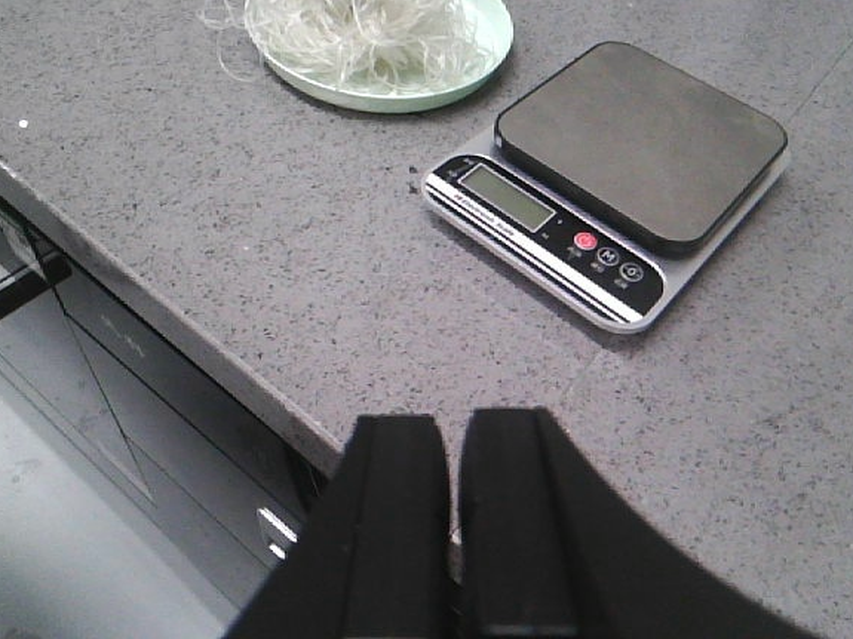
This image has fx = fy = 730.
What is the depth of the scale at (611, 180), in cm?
42.4
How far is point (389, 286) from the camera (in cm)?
38.1
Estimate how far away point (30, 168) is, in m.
0.408
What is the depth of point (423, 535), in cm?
8.2
